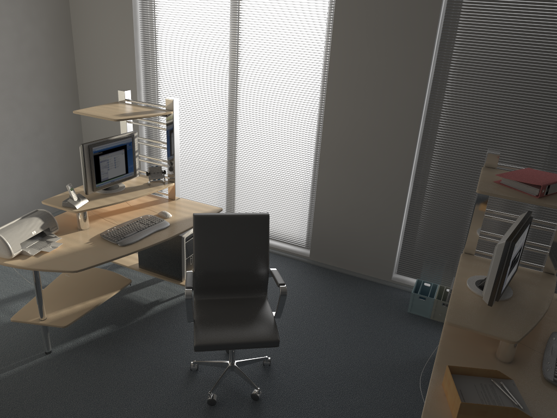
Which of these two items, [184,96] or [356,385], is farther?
[184,96]

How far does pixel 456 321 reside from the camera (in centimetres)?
242

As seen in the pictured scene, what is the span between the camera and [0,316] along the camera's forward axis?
11.9 feet

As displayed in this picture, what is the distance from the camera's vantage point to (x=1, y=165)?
180 inches

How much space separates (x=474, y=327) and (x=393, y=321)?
5.00 feet

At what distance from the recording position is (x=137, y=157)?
12.5ft

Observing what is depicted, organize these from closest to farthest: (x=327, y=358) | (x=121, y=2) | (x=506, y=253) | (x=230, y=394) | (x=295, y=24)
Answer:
(x=506, y=253)
(x=230, y=394)
(x=327, y=358)
(x=295, y=24)
(x=121, y=2)

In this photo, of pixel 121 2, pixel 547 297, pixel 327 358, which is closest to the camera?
pixel 547 297

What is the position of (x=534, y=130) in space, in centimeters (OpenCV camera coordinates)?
(188, -58, 354)

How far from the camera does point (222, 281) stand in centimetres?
310

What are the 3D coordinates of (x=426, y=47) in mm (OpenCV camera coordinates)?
(1104, -1205, 3593)

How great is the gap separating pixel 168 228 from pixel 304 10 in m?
2.08

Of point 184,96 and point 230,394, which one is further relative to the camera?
point 184,96

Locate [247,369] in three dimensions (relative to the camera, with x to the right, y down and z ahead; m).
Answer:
(-0.21, 1.09, 3.28)

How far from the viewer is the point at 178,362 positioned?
3.29 metres

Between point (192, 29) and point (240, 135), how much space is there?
1057 mm

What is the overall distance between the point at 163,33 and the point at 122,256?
2.46 m

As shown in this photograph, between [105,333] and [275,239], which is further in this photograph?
[275,239]

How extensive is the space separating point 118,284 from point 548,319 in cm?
288

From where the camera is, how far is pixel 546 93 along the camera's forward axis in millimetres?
3429

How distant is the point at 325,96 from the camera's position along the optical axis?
4.20 metres

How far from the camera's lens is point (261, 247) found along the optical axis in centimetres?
310

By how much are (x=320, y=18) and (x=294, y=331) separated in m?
2.56
